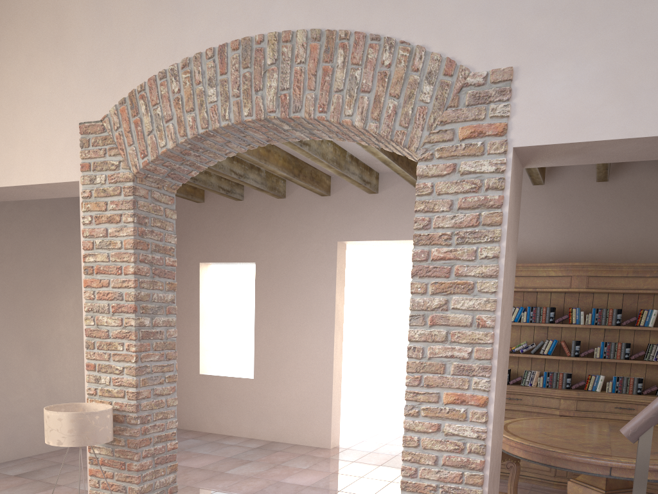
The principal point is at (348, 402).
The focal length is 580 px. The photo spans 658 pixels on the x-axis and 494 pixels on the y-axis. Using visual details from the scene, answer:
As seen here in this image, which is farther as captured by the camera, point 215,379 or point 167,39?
point 215,379

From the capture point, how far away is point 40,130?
12.3 ft

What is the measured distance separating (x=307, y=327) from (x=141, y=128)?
317 cm

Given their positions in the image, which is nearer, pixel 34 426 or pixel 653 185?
pixel 653 185

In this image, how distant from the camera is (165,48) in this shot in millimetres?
3314

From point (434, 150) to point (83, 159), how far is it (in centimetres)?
226

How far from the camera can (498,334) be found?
2.77 meters

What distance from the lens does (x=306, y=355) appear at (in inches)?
254

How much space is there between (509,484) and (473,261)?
2.23 m

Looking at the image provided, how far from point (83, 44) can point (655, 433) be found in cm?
444

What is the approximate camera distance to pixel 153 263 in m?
3.72

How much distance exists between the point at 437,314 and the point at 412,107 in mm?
992

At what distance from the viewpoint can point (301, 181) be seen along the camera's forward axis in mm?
5517

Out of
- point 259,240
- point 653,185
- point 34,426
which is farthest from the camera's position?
point 259,240

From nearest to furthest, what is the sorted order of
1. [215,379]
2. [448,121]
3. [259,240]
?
[448,121]
[259,240]
[215,379]

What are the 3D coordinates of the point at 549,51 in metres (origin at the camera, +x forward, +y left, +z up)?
(2.54, -0.88, 1.53)

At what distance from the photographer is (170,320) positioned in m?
3.91

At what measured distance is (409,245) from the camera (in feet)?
20.5

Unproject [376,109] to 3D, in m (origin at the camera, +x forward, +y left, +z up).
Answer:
(2.86, -0.14, 1.44)

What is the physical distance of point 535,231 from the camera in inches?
211

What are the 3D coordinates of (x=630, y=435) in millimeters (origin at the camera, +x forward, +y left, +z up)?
(1517, -735, -86)

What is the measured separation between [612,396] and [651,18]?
10.5 feet

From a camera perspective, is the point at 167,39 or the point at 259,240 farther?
the point at 259,240
